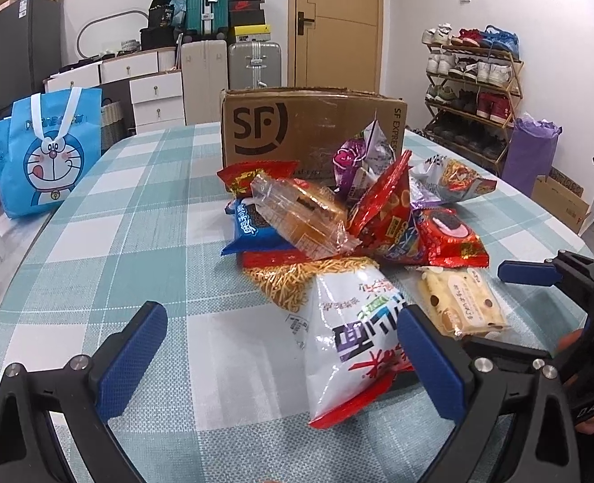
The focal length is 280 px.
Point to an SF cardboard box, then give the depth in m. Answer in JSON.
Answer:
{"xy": [311, 128], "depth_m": 0.267}

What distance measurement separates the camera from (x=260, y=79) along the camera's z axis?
1.605 meters

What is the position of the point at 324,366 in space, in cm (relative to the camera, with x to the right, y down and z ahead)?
(1.2, 5.4, 11.0)

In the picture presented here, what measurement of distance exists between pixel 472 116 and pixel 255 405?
1863 millimetres

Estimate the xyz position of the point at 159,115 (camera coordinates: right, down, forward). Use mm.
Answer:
(-908, -828, 1535)

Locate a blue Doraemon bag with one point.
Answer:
(46, 153)

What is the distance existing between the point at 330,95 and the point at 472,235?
0.191 metres

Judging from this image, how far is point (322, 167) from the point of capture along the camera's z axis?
0.297 meters

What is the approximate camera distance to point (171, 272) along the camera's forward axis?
0.676 feet

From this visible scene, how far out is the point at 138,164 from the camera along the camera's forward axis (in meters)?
0.398

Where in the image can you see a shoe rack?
(474, 86)

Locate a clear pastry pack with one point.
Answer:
(303, 217)

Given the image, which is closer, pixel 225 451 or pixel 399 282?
pixel 225 451

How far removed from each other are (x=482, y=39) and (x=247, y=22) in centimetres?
155.8

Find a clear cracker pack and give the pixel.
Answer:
(460, 303)

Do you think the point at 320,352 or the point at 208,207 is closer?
the point at 320,352

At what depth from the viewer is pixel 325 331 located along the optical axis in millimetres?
119

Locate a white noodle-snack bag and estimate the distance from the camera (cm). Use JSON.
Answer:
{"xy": [353, 325], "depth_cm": 11.8}

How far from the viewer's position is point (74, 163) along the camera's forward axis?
439 millimetres

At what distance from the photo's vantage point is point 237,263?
22.0cm

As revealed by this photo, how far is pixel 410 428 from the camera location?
0.113 meters

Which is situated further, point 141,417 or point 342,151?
point 342,151

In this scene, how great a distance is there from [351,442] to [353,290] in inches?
3.17
